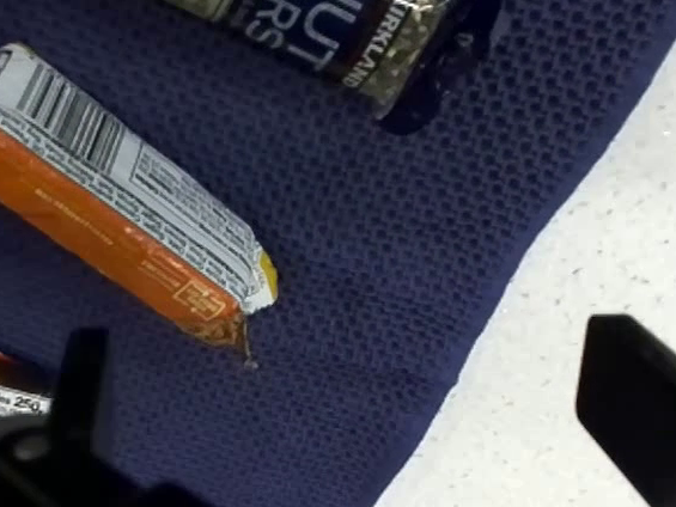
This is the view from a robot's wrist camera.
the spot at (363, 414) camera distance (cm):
33.8
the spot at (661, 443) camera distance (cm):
14.3
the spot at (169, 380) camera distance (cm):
31.9
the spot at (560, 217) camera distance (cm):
30.5
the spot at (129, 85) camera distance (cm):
25.5
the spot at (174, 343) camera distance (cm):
30.9
